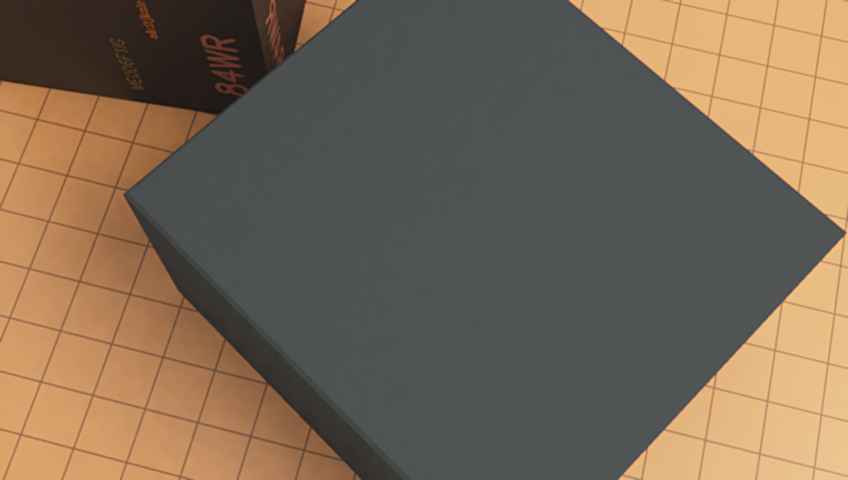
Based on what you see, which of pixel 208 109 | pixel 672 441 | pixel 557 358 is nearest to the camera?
pixel 557 358

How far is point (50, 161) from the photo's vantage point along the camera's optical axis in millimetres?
272

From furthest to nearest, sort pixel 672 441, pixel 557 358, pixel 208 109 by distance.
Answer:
pixel 208 109, pixel 672 441, pixel 557 358

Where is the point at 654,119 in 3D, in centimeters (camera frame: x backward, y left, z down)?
(-21.4, -4.3, -2.3)

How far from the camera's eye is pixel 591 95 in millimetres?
216

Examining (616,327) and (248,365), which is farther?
(248,365)

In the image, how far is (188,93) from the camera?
0.268 meters

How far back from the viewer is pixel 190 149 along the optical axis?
0.689ft

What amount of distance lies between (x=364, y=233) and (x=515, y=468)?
4.9 centimetres

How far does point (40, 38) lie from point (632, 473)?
0.534ft

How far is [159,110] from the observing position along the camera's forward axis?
0.277 metres

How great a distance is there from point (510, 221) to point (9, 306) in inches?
4.85

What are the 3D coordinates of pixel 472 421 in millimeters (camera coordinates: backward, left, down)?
(-193, -8, 31)

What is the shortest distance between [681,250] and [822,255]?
2.6cm

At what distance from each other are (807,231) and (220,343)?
128mm

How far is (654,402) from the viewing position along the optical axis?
19.5cm

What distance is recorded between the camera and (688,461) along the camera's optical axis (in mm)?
250

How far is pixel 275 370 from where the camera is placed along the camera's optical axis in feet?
0.727

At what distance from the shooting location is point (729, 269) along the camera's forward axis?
8.03 inches

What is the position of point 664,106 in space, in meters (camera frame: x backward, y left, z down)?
(-0.215, -0.046, -0.025)

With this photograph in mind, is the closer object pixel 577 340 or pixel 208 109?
pixel 577 340

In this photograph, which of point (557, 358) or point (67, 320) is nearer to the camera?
point (557, 358)
